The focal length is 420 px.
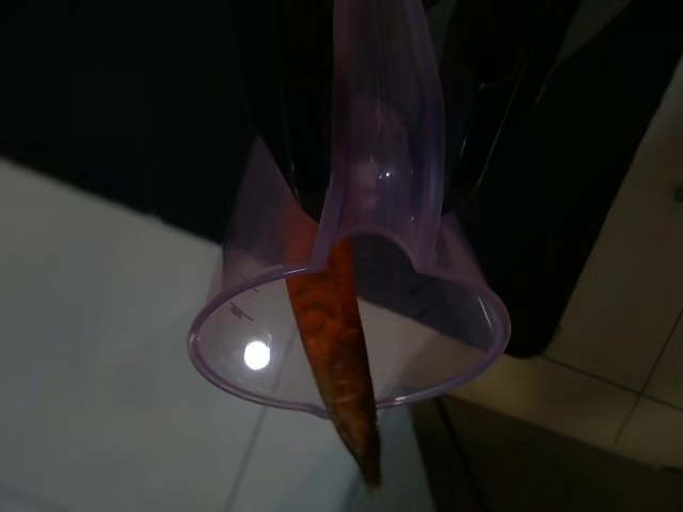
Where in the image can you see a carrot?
(336, 363)

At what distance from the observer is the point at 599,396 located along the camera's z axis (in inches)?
30.03

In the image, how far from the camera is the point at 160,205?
601 millimetres

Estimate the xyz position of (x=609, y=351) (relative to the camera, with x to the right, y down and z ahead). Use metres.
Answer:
(0.477, 0.154, 0.749)

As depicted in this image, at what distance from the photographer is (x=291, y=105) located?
0.219 feet

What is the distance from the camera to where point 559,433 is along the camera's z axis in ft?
2.49

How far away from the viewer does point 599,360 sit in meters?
0.75

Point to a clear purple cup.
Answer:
[379, 187]

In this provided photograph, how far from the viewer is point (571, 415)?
2.518 feet

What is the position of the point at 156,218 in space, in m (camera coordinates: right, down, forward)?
(-0.260, -0.066, 0.599)

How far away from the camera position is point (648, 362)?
755mm

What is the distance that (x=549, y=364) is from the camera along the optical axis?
29.46 inches
